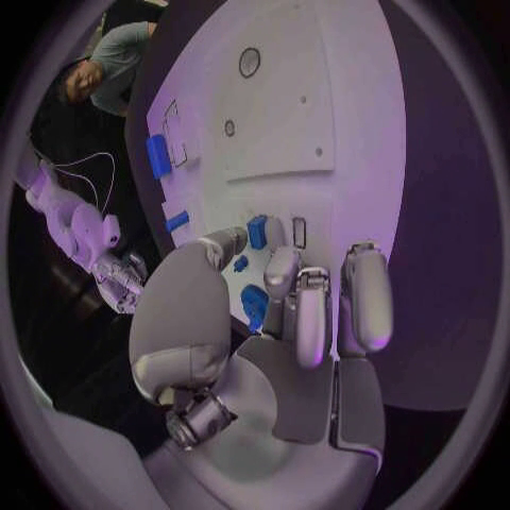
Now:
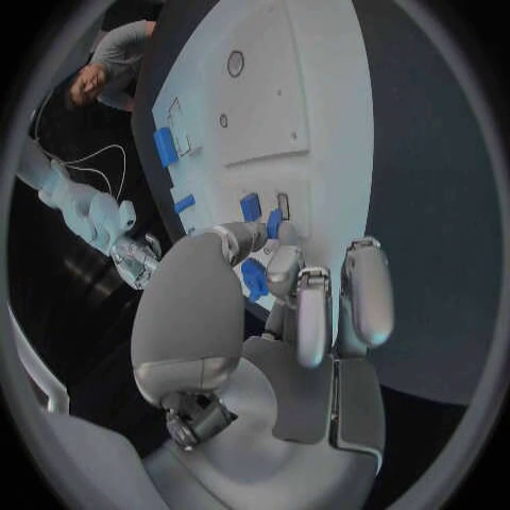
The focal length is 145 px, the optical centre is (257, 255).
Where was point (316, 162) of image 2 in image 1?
[340, 184]
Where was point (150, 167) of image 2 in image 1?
[141, 178]
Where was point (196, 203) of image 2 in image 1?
[190, 221]
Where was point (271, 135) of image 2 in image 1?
[290, 149]
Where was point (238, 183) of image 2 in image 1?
[243, 202]
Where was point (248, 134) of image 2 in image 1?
[260, 145]
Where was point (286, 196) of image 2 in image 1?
[303, 220]
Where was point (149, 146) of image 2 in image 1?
[141, 155]
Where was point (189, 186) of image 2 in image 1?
[184, 202]
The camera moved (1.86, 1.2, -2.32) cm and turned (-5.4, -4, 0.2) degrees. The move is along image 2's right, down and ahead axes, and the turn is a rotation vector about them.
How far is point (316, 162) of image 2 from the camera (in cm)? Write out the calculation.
Match in image 1: (340, 184)
Lens distortion: too large to triangulate
Depth ≈ 10.6 cm
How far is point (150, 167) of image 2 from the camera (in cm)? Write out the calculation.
Match in image 1: (141, 178)
Lens distortion: too large to triangulate
Depth ≈ 35.4 cm
